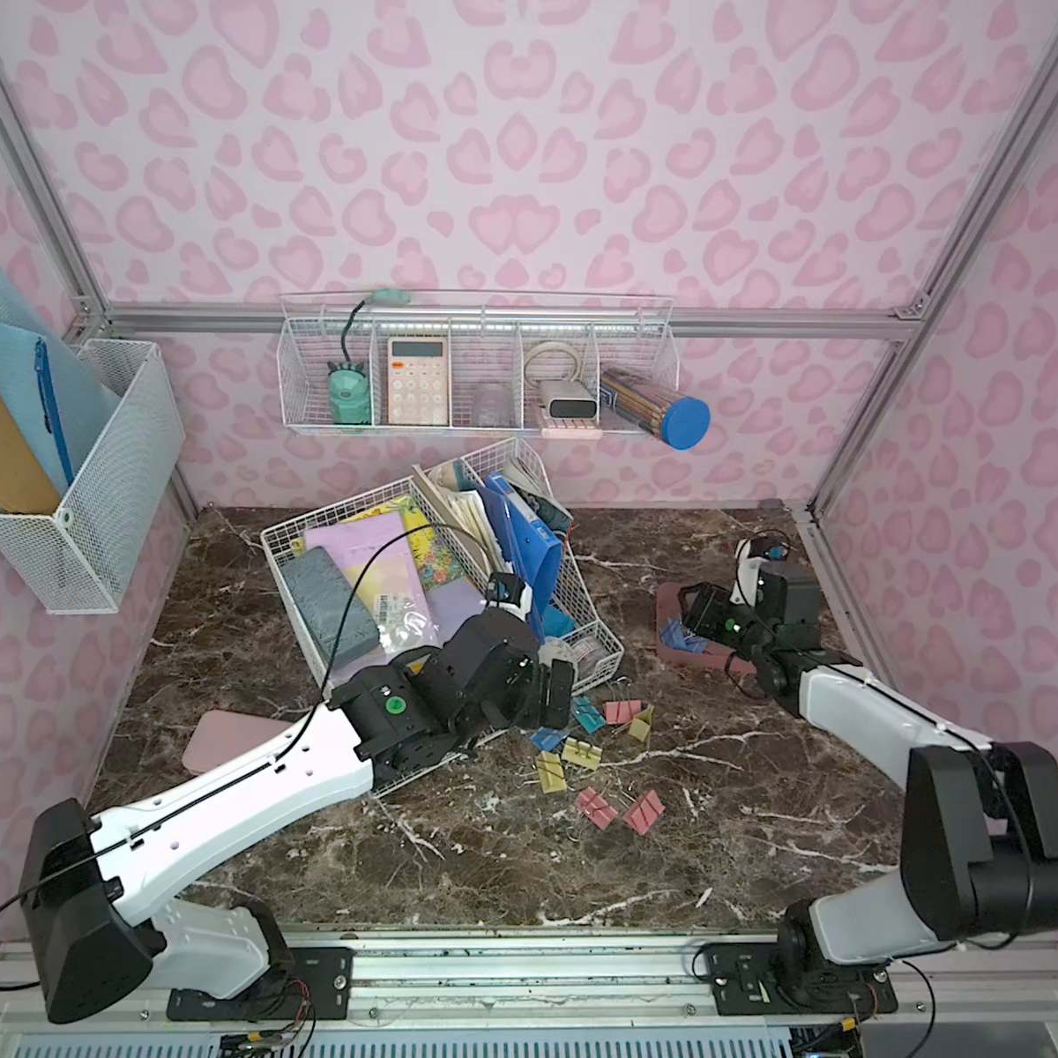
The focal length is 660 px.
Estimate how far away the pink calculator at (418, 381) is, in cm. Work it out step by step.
Real span ≈ 13.2 cm
Opposite edges: (418, 335), (418, 427)
Apparent span = 427 - 335 = 92 px
Depth = focal length * real span / apparent span = 660 * 13.2 / 92 = 94.7 cm
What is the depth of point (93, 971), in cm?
40.2
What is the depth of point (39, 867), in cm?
41.8
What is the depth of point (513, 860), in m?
0.838
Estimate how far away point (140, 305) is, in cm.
96.0
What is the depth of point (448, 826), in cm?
86.5
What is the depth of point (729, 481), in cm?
122.9
